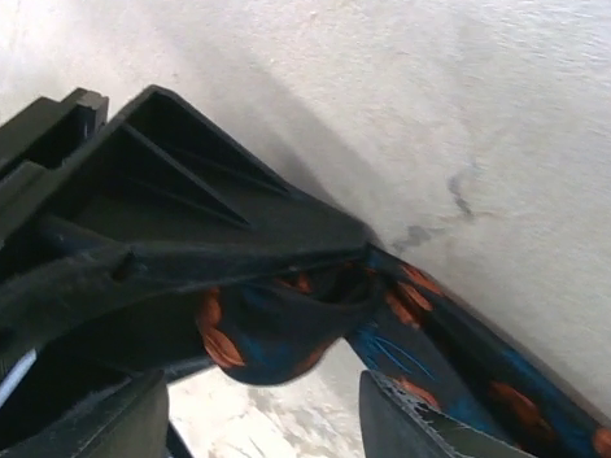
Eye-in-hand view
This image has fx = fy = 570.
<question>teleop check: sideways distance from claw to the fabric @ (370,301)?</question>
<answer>3.4 centimeters to the right.</answer>
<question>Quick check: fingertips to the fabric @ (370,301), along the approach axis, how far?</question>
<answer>~3.0 centimeters.</answer>
